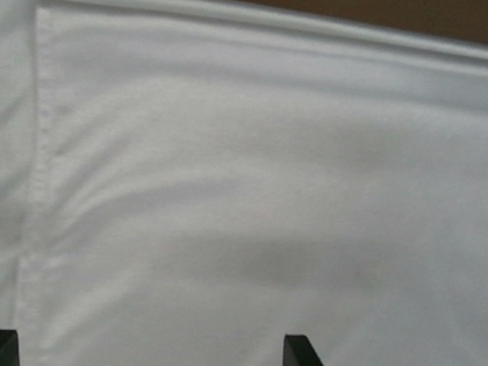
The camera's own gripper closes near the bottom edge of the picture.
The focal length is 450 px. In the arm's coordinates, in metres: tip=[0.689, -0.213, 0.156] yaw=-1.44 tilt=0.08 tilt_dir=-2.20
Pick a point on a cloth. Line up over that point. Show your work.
Cloth: at (208, 179)
Going straight down, the gripper lands at: (153, 242)
Error right in the image ≈ 0.039 m
Error up in the image ≈ 0.044 m
Image right, in the arm's axes = (cos(yaw), sin(yaw)) = (cos(-1.44), sin(-1.44)) = (0.130, -0.991)
Image up, in the arm's axes = (-sin(yaw), cos(yaw)) = (0.991, 0.130)
Move = error right × image right + error up × image up = 0.039 × (0.130, -0.991) + 0.044 × (0.991, 0.130) = (0.049, -0.033) m
Goal = tip + move = (0.689, -0.213) + (0.049, -0.033) = (0.738, -0.246) m
Distance to move = √(0.049² + (-0.033)²) = 0.059 m
Lined up before the move (within 0.02 m)? 0.059 ≥ 0.02, so no
